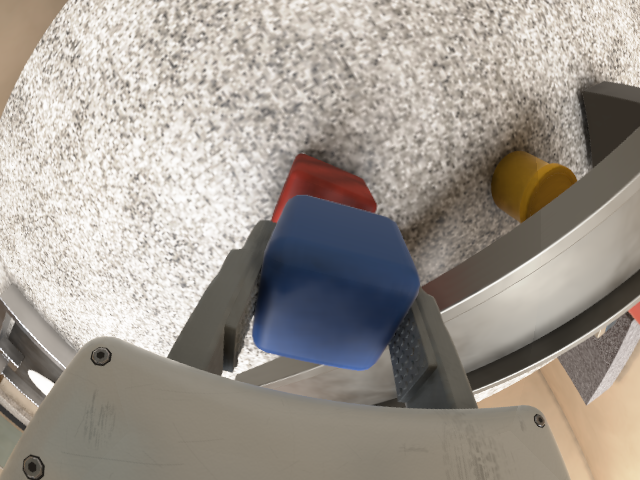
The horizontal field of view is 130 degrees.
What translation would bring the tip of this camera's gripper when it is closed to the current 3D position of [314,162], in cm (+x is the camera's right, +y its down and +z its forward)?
(-1.0, -6.1, 5.3)

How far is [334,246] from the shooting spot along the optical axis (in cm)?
8.9

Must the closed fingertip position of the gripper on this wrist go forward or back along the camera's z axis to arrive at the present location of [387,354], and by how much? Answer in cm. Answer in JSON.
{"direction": "forward", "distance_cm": 5.9}

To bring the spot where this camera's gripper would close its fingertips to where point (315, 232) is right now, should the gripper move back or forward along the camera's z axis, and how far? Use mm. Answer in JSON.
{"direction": "back", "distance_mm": 52}

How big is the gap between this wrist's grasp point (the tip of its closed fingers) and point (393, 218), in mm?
118

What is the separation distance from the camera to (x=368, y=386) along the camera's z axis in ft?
0.803

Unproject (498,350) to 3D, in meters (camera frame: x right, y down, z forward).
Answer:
(0.151, 0.094, 0.193)

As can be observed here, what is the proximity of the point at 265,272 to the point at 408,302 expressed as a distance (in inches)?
1.91

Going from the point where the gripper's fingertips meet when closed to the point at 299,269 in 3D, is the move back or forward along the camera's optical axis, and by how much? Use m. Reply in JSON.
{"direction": "back", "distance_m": 0.061}

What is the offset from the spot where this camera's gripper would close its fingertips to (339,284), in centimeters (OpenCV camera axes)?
(0.0, 0.9, -6.0)

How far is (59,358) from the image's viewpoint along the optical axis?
318mm

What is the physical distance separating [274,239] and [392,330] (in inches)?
2.08

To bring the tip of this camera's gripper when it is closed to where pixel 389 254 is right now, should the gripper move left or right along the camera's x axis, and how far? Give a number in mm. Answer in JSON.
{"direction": "right", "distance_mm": 18}

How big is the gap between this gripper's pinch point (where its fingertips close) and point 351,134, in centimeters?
10.9

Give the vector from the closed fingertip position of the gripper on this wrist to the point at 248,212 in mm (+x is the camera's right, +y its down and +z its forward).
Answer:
(-68, -28, 94)

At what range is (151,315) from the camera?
302 millimetres

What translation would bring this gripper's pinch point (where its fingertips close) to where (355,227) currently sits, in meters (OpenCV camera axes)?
(0.008, -0.009, -0.040)

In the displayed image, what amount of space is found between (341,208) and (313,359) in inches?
2.51

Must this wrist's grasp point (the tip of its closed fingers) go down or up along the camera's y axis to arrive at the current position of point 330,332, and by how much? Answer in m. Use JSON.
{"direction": "down", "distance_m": 0.029}

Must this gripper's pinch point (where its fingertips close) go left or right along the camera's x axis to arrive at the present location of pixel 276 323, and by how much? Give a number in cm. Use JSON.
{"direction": "left", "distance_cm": 2.1}
